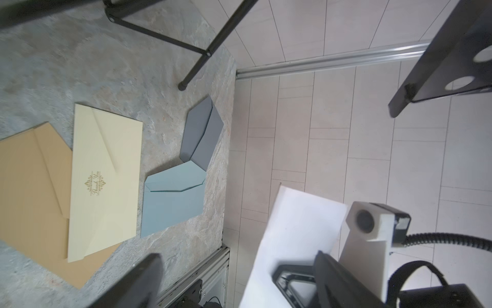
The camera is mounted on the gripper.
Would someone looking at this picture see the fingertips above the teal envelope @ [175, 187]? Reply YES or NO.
NO.

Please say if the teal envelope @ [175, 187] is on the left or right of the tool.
left

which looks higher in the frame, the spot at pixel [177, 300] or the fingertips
The fingertips.

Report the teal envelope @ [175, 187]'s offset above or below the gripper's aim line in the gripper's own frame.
Down 6.6 inches.

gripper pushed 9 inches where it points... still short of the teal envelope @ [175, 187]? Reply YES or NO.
YES.

